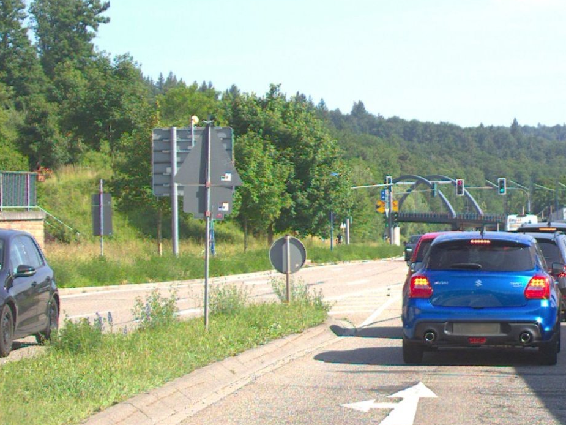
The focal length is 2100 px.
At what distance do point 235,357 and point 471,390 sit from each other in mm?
2993

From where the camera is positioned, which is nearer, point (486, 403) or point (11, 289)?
point (486, 403)

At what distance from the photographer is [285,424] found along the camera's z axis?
15383 mm

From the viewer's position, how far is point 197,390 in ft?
57.7

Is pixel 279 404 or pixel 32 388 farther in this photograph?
pixel 279 404

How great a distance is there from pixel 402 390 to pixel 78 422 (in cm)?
564

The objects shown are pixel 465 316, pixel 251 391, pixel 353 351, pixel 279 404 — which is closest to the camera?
pixel 279 404

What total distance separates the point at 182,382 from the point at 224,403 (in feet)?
2.02

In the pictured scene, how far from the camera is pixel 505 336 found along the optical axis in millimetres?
22754

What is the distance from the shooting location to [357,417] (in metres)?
16.0

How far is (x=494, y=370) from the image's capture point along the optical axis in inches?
847

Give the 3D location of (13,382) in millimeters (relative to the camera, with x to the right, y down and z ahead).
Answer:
(-2007, 1258, 15683)

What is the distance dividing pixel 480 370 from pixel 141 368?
5205 mm

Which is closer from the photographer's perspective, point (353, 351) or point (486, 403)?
point (486, 403)

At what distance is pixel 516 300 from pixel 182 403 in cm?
710

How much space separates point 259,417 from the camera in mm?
15927

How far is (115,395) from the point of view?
50.1 feet

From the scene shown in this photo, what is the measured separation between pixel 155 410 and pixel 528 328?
798 cm

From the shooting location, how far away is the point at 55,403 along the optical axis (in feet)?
47.2

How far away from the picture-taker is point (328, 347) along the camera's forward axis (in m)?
25.2

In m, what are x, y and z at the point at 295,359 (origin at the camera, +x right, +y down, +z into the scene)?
(0.14, 1.60, 22.98)

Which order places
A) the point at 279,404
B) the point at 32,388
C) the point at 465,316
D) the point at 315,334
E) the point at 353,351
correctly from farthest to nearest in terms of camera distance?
the point at 315,334
the point at 353,351
the point at 465,316
the point at 279,404
the point at 32,388

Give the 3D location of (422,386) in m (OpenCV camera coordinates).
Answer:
(1.29, 1.59, 19.30)
